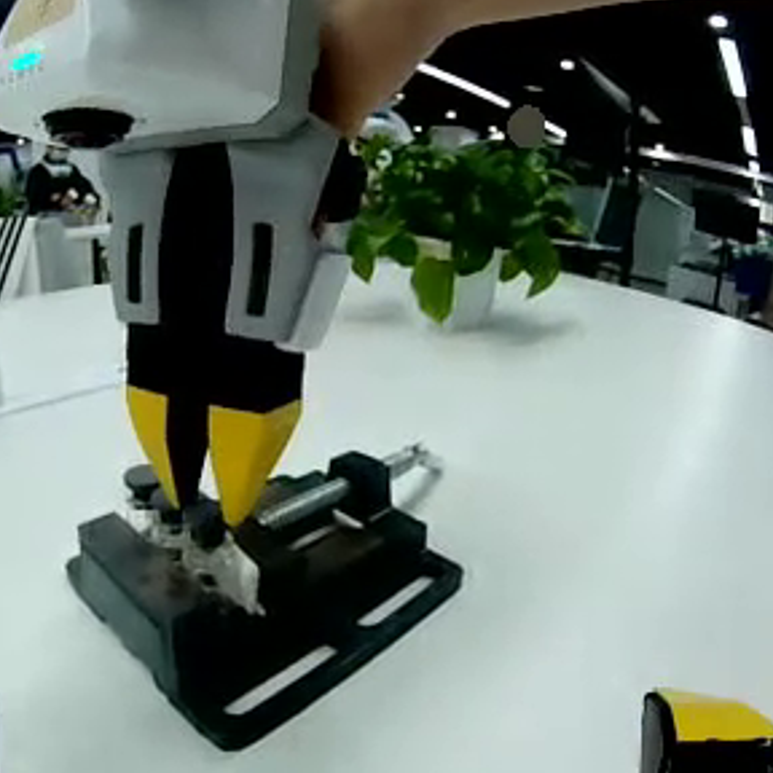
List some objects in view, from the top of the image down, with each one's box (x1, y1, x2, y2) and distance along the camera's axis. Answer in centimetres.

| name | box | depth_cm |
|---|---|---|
| green potted plant | [346, 134, 582, 327] | 68.1 |
| computer monitor | [593, 180, 639, 250] | 164.9 |
| computer monitor | [692, 191, 760, 244] | 367.1 |

